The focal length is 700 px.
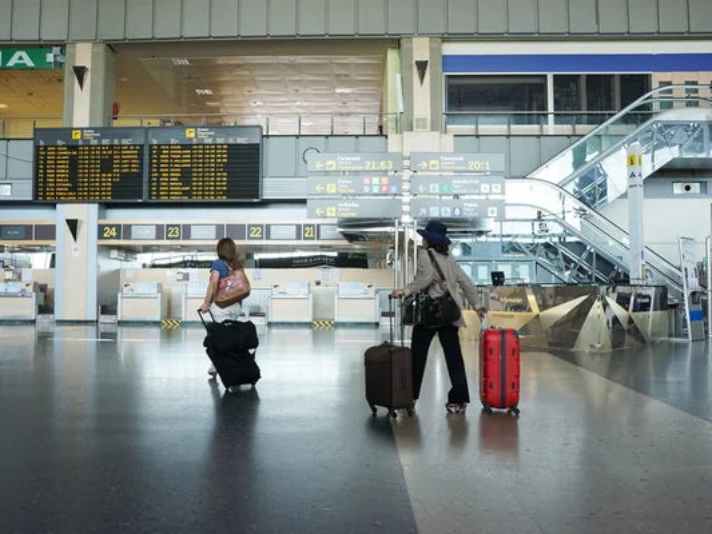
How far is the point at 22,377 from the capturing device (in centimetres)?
743

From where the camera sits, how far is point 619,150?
17228 mm

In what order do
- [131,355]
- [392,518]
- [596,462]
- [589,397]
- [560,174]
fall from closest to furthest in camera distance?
[392,518], [596,462], [589,397], [131,355], [560,174]

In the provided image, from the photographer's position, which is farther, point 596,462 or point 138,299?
point 138,299

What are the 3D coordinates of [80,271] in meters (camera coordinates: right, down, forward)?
(-7.45, 0.13, 18.73)

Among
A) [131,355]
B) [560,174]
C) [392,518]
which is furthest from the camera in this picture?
[560,174]

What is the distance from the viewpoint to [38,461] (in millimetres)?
3856

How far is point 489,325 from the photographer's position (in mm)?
12912

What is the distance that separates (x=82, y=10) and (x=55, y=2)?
787mm

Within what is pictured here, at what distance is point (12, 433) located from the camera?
4.59 metres

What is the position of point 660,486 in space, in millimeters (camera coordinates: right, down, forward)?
(1499, 1082, 3463)

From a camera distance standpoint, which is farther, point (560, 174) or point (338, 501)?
point (560, 174)

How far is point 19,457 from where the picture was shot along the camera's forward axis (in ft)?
12.9

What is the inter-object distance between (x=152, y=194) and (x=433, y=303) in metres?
13.8

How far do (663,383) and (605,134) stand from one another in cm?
1128

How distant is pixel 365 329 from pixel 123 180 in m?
7.31

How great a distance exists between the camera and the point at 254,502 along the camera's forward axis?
3163mm

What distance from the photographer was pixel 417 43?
1852cm

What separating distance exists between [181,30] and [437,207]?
9.42 metres

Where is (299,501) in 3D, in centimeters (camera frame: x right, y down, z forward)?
(-26, 107, 319)

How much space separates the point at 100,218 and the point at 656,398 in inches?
630

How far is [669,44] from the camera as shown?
62.3ft
